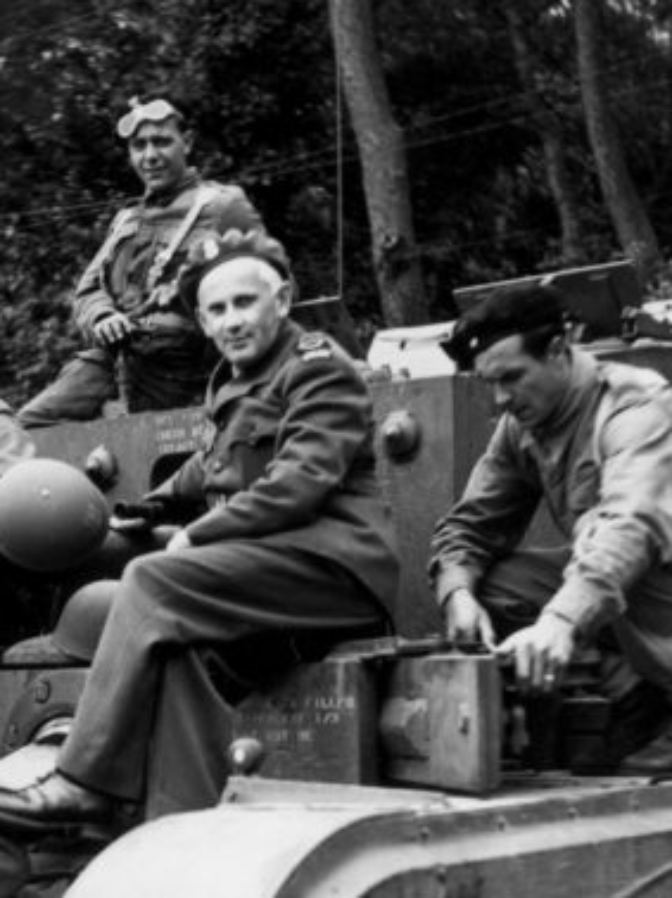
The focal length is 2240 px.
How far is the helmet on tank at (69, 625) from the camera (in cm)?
547.7
